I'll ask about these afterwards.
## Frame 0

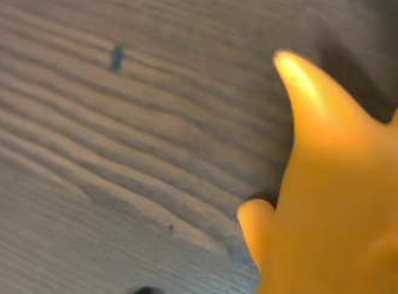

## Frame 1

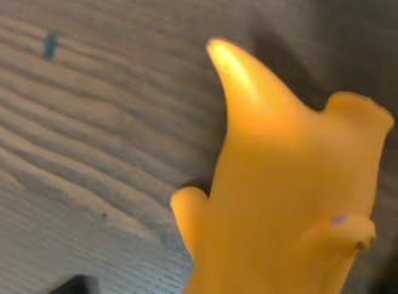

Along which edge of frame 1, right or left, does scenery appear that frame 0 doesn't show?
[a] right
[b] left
[a]
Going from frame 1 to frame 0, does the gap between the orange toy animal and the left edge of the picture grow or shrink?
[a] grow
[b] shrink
[a]
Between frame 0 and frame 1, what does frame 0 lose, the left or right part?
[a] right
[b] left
[a]
